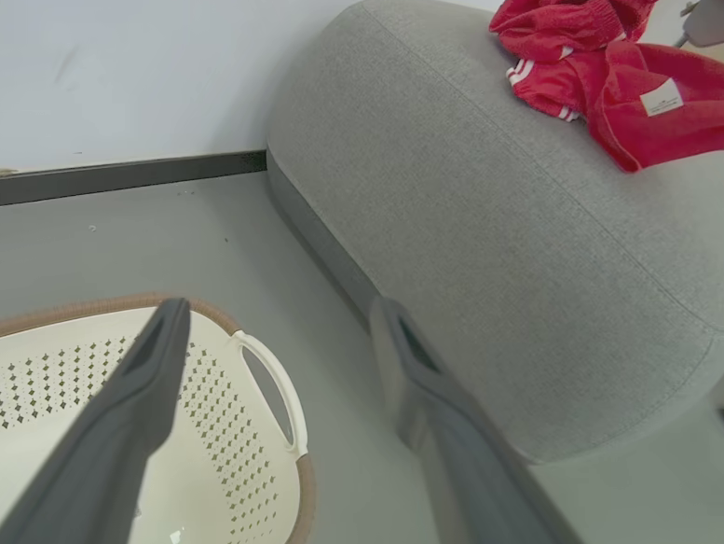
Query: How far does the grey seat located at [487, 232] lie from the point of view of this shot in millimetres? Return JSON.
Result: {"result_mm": 448}
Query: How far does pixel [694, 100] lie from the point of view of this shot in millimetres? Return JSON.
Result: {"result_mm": 400}
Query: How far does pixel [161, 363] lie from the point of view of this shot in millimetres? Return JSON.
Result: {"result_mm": 81}
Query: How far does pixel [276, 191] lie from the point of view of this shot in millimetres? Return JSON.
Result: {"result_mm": 669}
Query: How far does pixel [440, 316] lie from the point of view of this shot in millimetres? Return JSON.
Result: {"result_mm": 504}
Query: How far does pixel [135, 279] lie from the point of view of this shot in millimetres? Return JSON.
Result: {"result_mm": 520}
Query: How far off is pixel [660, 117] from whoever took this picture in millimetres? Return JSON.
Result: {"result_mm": 402}
